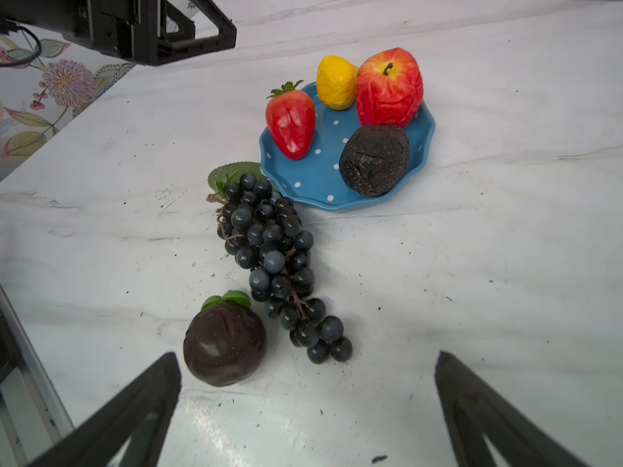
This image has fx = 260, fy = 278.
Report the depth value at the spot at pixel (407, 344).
Estimated at 21.4 cm.
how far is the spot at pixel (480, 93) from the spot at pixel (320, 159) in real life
Around 20.4 cm, point to point.
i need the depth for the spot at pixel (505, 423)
The camera is 6.7 cm from the spot at pixel (505, 423).
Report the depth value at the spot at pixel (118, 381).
Its depth is about 25.0 cm.
